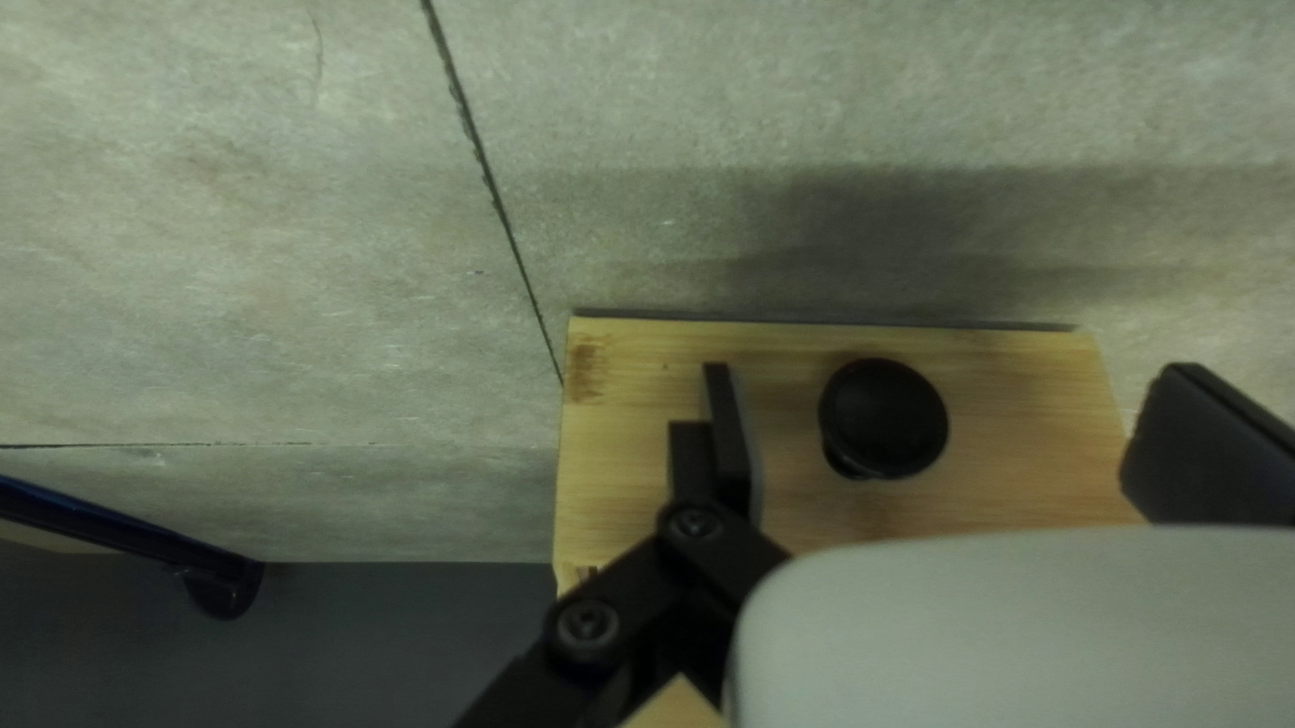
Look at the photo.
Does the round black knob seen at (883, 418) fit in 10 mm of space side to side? no
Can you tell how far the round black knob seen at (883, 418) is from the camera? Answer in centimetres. 18.6 cm
